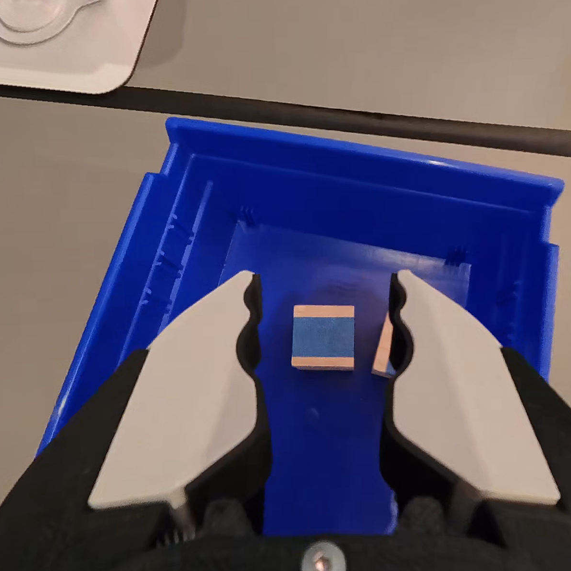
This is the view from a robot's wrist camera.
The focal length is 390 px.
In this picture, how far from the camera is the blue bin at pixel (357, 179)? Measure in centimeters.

22.3

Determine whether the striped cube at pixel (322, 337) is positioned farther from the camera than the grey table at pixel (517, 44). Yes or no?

No.

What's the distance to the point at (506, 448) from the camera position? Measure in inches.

2.5

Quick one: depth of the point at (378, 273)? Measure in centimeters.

28.2

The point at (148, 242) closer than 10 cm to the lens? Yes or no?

No.

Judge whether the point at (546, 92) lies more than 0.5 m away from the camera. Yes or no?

No.

